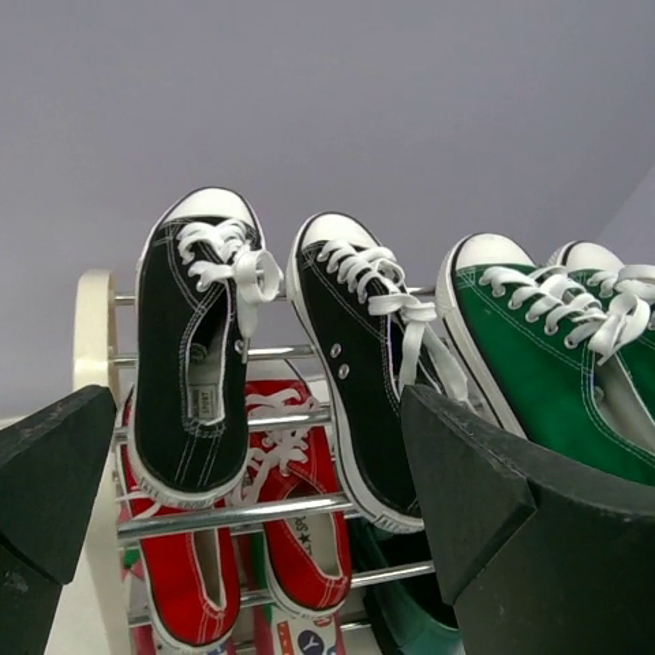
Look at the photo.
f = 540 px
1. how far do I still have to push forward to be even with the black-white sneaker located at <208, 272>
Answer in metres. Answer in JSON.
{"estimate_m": 0.129}
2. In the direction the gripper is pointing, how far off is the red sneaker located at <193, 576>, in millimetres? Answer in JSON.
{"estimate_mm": 18}
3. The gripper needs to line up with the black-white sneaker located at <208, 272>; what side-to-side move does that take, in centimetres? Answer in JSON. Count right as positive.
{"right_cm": -3.1}
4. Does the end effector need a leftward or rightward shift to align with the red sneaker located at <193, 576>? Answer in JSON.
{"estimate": "left"}
